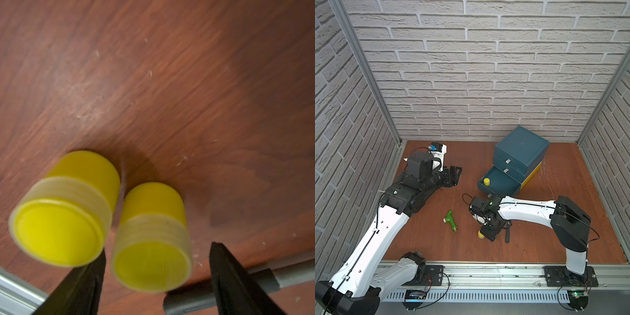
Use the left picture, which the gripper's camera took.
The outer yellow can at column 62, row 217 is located 5.6 cm from the end effector's fingertips.
